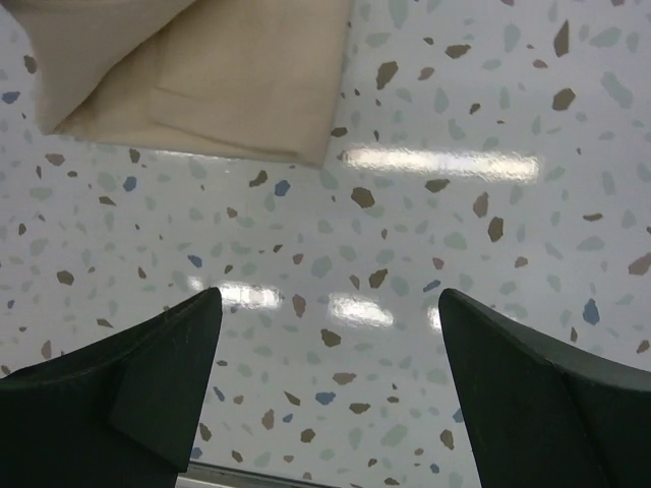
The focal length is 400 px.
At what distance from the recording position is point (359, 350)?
0.355m

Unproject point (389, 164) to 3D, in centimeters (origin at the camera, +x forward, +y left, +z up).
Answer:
(33.4, -4.6, 7.2)

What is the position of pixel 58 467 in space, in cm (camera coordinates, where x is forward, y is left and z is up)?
(6.5, 4.5, -3.6)

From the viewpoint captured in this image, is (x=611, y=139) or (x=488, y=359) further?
(x=611, y=139)

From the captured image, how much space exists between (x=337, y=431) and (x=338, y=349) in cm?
7.9

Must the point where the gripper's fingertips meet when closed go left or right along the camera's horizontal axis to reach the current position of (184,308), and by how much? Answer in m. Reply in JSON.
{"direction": "left", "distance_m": 0.043}

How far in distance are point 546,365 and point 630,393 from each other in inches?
0.94

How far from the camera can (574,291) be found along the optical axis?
1.066 ft

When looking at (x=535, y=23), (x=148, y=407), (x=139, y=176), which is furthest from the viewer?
(x=139, y=176)

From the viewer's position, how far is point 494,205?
0.326 meters

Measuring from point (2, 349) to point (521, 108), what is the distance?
1.787 feet

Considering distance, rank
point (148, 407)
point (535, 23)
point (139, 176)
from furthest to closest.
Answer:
point (139, 176)
point (535, 23)
point (148, 407)

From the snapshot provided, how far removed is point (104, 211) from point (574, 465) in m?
0.408

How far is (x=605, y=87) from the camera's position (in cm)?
30.5

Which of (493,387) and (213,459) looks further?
(213,459)

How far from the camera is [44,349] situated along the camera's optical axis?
0.402m

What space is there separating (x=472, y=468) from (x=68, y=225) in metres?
0.439

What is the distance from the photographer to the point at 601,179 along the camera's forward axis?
313mm

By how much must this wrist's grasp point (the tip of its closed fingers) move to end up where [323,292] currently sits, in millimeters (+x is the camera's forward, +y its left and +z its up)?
(204, 7, -19)

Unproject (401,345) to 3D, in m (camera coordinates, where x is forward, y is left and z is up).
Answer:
(0.349, -0.059, -0.083)

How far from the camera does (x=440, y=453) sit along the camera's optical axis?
356 mm

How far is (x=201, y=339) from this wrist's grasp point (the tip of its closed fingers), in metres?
0.047

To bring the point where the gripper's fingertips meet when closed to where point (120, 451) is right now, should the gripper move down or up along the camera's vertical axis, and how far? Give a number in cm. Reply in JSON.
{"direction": "down", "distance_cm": 2.3}

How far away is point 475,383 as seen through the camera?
0.370 feet

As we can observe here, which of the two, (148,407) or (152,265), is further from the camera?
(152,265)

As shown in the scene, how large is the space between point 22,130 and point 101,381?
0.421 meters

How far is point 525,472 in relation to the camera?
0.084 metres
